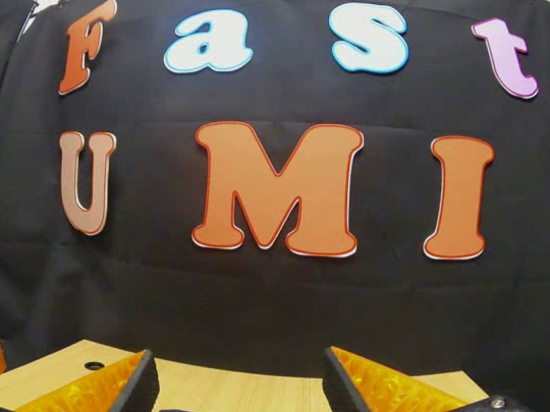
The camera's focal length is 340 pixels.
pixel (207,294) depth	72.5 cm
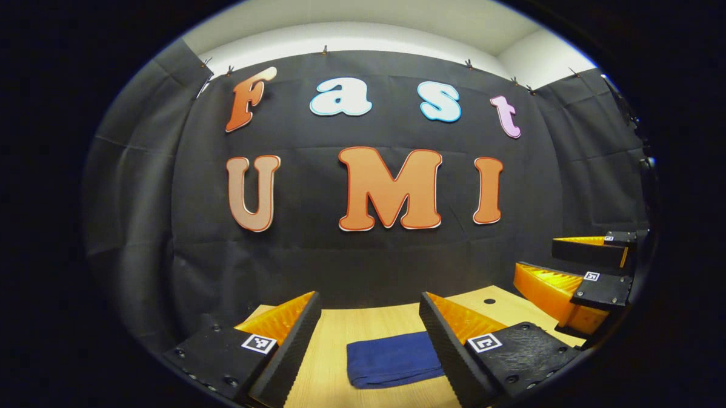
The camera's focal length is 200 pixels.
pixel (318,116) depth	70.4 cm
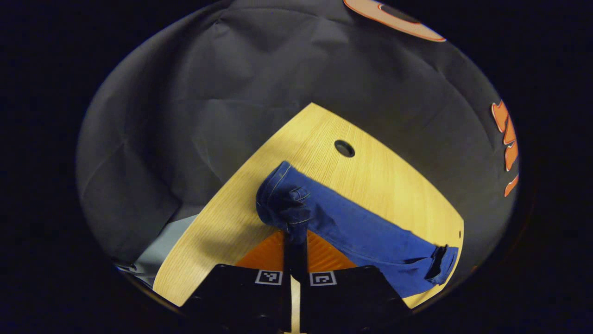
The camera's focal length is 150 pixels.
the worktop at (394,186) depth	31.6 cm
